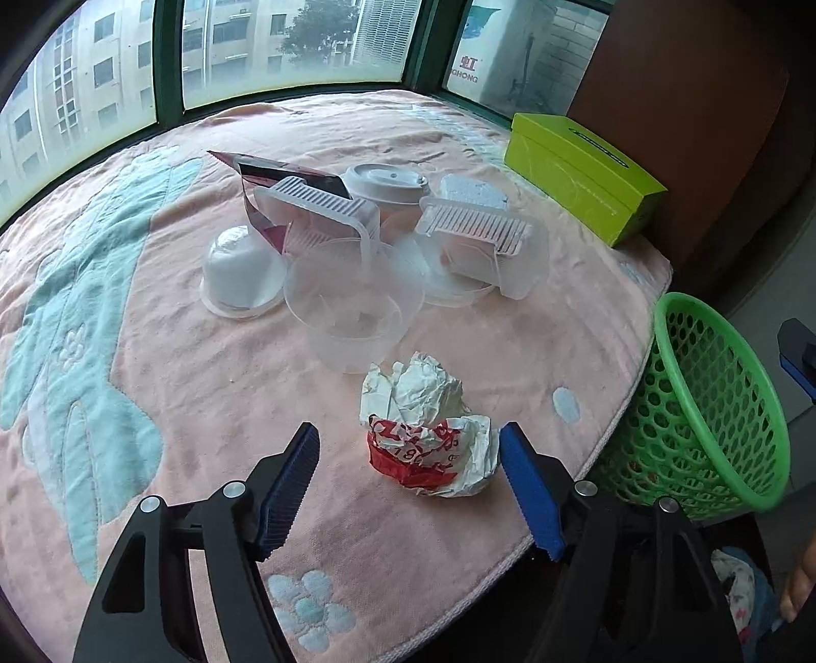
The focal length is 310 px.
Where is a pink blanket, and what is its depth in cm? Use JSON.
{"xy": [378, 565], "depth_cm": 11.5}
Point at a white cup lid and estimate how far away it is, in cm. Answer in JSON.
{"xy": [381, 182], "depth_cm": 23.7}
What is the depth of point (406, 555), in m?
0.12
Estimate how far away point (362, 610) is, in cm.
10.2
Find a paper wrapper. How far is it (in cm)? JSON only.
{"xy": [429, 442], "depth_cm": 10.7}
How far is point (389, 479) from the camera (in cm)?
13.9
